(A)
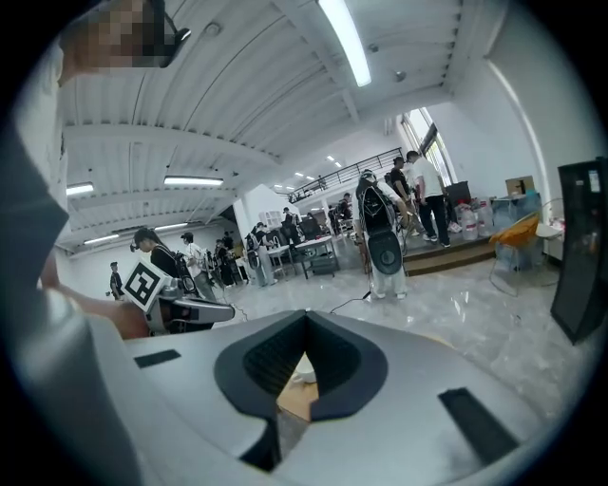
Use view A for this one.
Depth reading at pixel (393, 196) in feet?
4
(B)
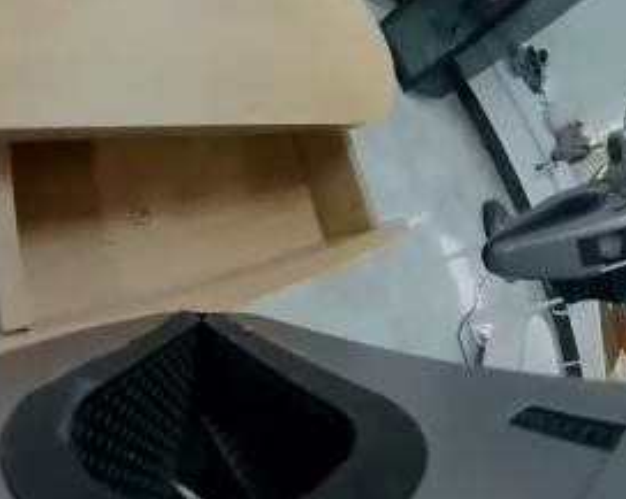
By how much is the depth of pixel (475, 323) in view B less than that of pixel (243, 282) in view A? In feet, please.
9
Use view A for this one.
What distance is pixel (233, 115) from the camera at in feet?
5
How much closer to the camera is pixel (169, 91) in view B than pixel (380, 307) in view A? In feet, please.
4
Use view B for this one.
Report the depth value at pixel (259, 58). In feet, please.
1
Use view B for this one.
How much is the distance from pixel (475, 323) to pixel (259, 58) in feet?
5
